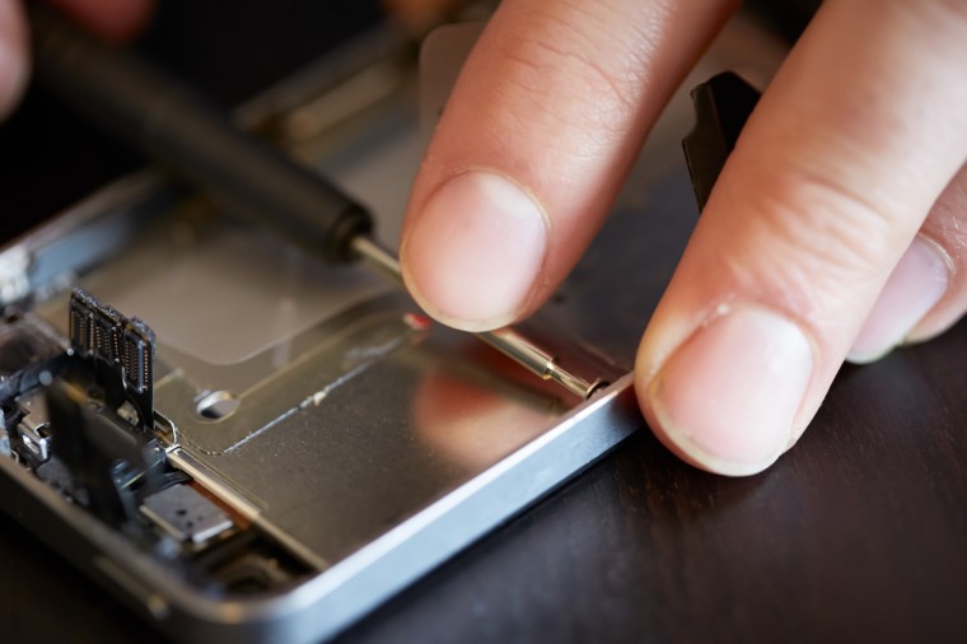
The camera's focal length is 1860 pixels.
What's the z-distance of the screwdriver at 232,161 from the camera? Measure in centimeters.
Its depth is about 16.1 cm.
